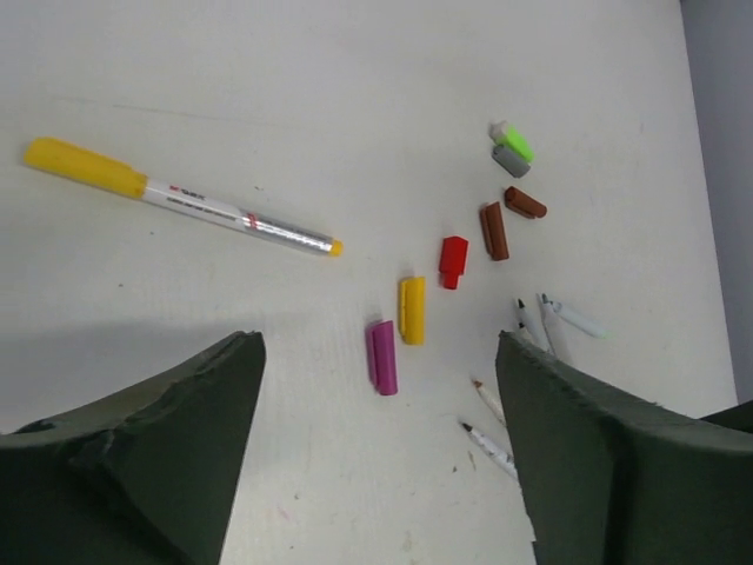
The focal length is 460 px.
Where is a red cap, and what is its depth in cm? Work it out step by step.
Location: (453, 246)
Edge pixels: (449, 289), (456, 237)
Apparent size = √((456 − 449)² + (289 − 237)²) = 52 px
True size ≈ 3.4 cm
Depth = focal length × true size / apparent size = 460 × 3.4 / 52 = 30.1 cm
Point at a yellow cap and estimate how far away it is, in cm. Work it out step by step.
Location: (53, 155)
Edge pixels: (81, 182), (91, 151)
Apparent size = √((91 − 81)² + (182 − 151)²) = 33 px
True size ≈ 1.3 cm
Depth = focal length × true size / apparent size = 460 × 1.3 / 33 = 18.1 cm
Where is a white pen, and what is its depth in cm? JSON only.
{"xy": [490, 447], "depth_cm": 31.3}
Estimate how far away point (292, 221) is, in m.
0.244
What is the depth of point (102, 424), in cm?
7.5
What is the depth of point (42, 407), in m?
0.175
